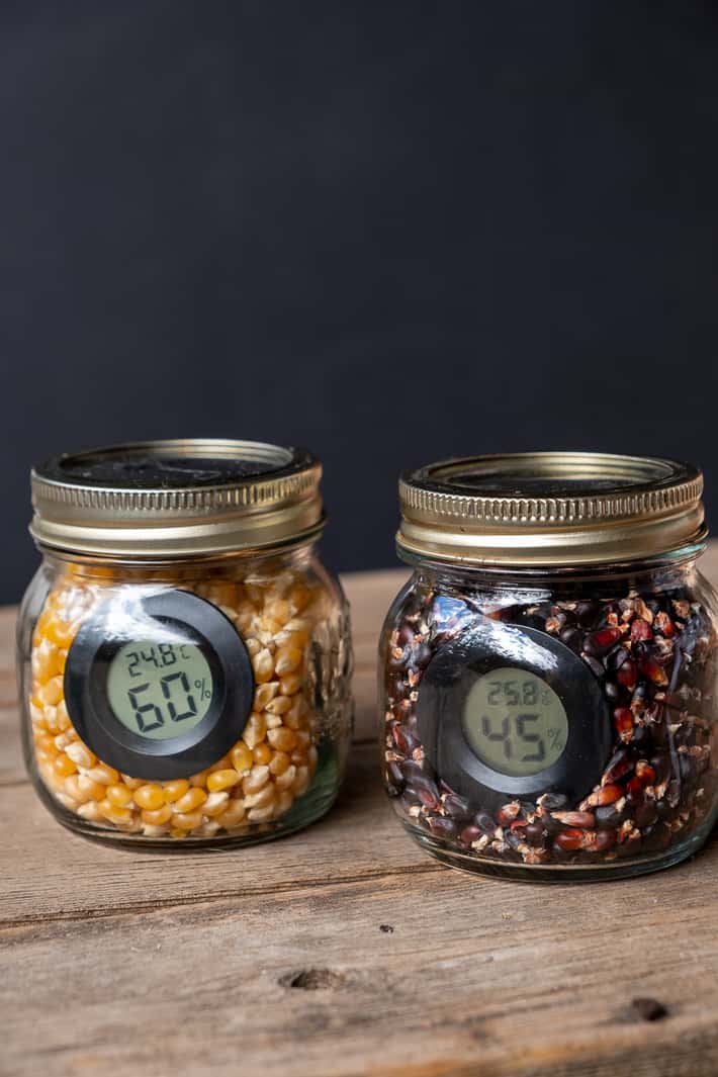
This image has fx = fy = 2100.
* **width of the glass mason jar at pixel 183,644 in scene:** 8.2 cm.
* **physical length of the gold metal jar lid at pixel 551,509:** 7.0 cm.
* **dist the glass mason jar at pixel 183,644 to the gold metal jar lid at pixel 551,509:** 9.8 cm.
* **breadth of the round hygrometer at pixel 512,715:** 4.7 cm.
